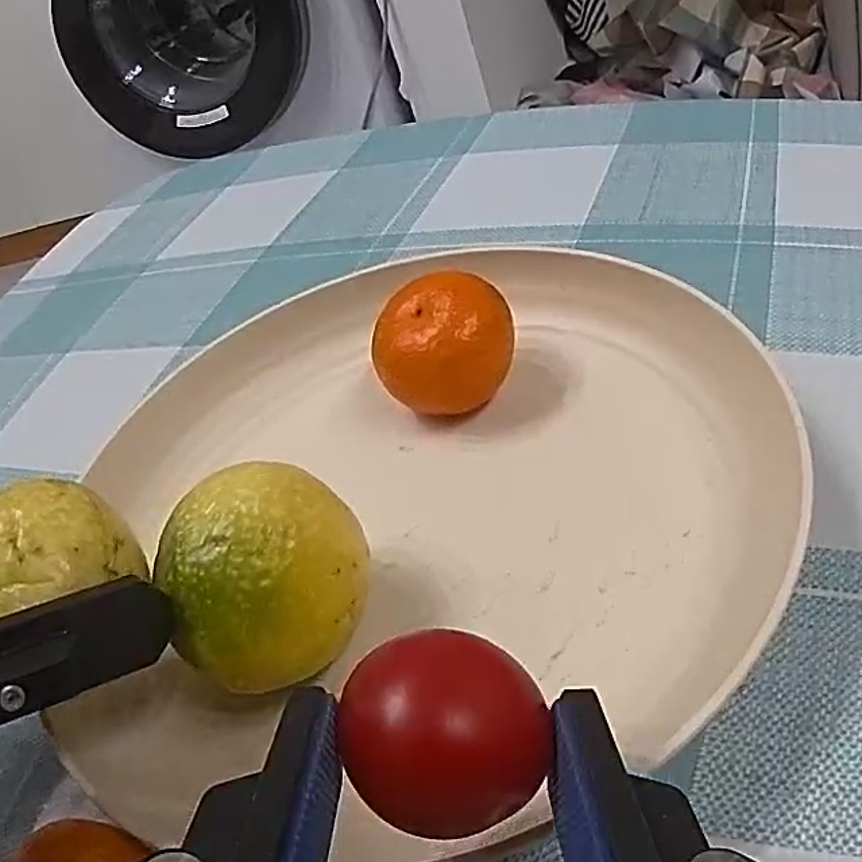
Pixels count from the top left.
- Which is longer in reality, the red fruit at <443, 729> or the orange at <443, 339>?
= orange
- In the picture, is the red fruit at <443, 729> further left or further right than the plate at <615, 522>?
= left
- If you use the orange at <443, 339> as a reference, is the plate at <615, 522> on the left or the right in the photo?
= right
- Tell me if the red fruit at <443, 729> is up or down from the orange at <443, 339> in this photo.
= down
